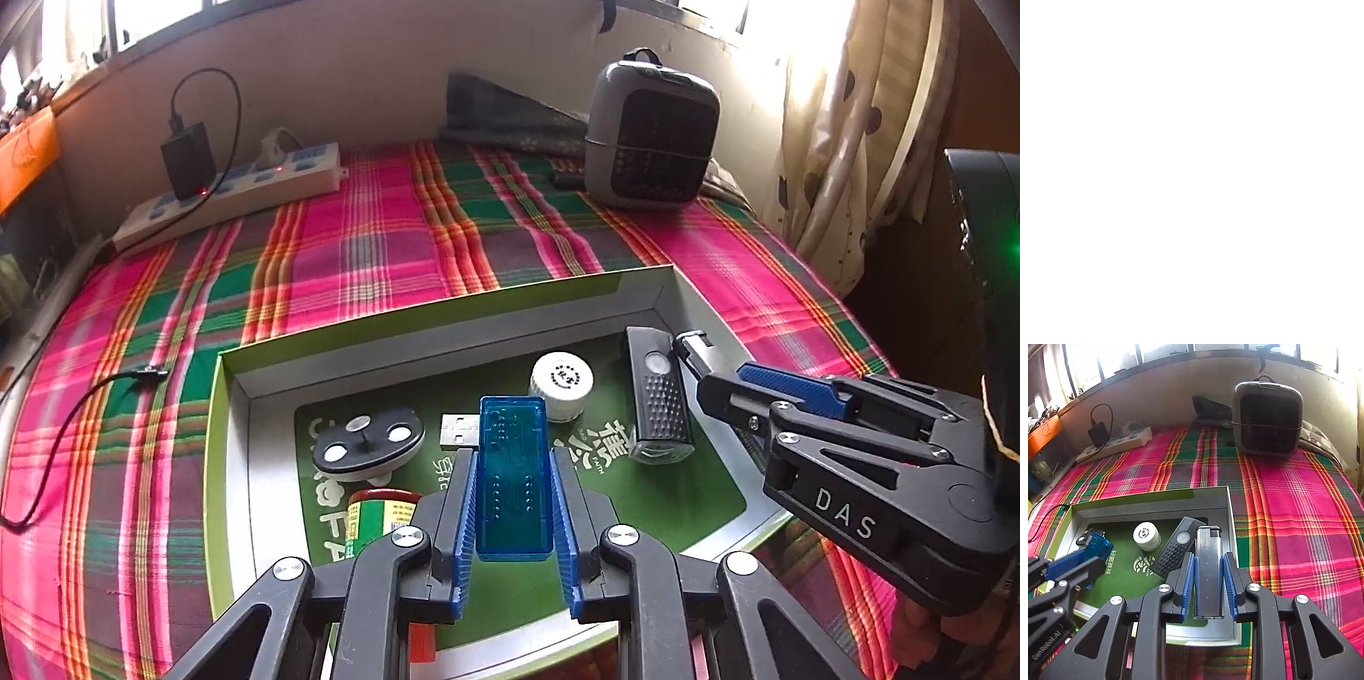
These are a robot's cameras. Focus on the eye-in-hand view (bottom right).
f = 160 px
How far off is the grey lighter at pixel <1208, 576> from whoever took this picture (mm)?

107 mm

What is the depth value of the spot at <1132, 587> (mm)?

141 mm

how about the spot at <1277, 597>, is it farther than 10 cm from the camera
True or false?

false

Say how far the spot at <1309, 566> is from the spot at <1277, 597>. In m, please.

0.092 m

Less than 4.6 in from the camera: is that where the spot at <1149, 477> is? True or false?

false

